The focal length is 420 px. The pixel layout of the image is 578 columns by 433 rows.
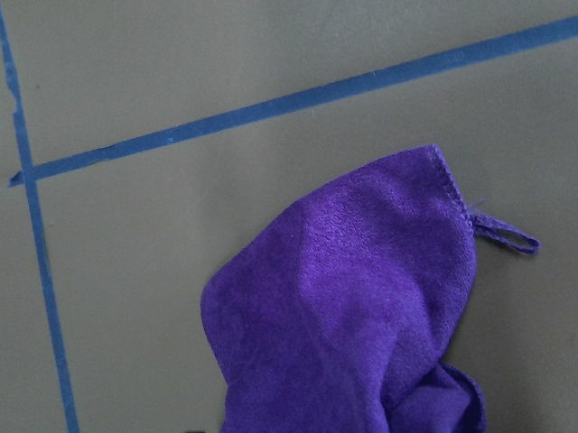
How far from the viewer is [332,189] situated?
8.65 inches

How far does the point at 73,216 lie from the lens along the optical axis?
279mm

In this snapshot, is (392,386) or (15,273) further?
(15,273)

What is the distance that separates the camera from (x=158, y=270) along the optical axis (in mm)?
263

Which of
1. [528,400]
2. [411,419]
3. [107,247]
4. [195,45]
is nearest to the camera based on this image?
[411,419]

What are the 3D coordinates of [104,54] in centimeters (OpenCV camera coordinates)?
(-11.9, -10.3, 26.8)

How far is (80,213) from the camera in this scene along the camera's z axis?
0.910ft

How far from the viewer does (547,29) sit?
0.20 m

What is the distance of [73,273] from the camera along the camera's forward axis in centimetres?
28.1

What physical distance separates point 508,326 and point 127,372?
23.0cm

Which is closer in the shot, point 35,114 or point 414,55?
point 414,55

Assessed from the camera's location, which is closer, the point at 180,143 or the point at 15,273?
the point at 180,143

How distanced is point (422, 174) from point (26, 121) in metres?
0.26

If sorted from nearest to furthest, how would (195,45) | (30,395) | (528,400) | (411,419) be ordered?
1. (411,419)
2. (528,400)
3. (195,45)
4. (30,395)

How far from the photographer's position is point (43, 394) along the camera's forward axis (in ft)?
0.95

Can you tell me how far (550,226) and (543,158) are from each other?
3.4 centimetres

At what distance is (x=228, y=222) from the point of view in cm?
24.9

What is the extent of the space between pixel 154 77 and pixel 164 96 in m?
0.01

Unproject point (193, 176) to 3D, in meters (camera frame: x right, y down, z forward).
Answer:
(-0.059, -0.024, 0.254)

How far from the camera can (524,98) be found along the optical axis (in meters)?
0.20

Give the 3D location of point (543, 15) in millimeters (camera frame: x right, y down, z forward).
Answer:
(123, -97, 202)

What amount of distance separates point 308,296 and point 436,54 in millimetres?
140

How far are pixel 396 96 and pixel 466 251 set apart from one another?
0.287 feet
